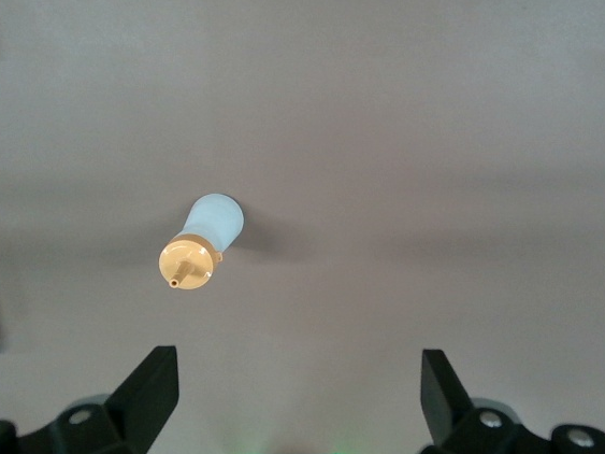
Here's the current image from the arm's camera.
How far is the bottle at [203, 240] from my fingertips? roughly 27.9 cm
